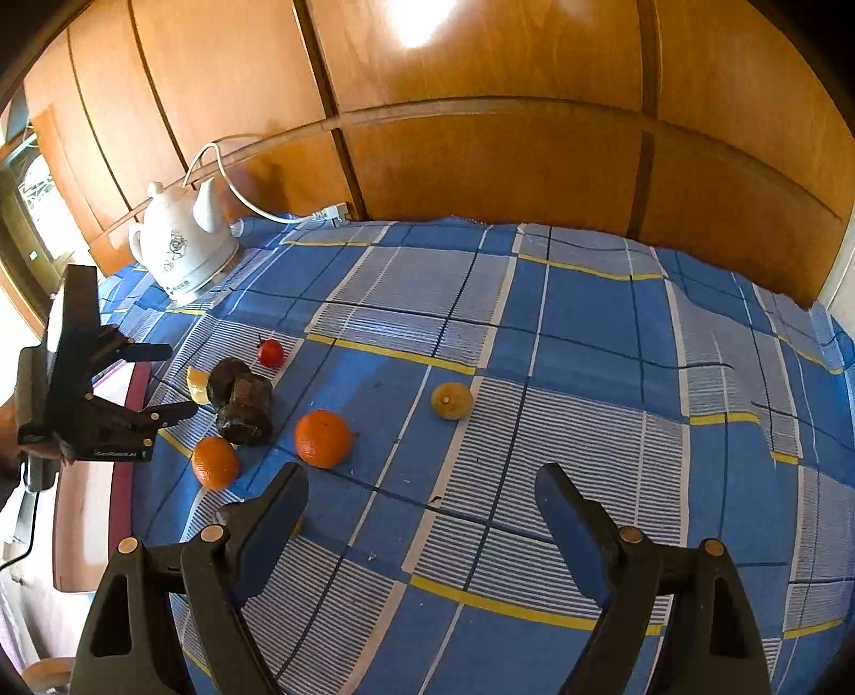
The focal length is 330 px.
Quick check: width of the small yellow fruit seen at (452, 401)?
A: 2.8 cm B: 5.6 cm
Answer:
A
Depth of the small red fruit seen at (271, 353) from the viewer?
A: 27.6 cm B: 94.5 cm C: 175.0 cm D: 51.0 cm
Answer:
A
how far is it the cloth seen at (690, 399) to the small red fruit seen at (271, 353)
A: 22.6 cm B: 35.8 cm C: 56.7 cm
Answer:
B
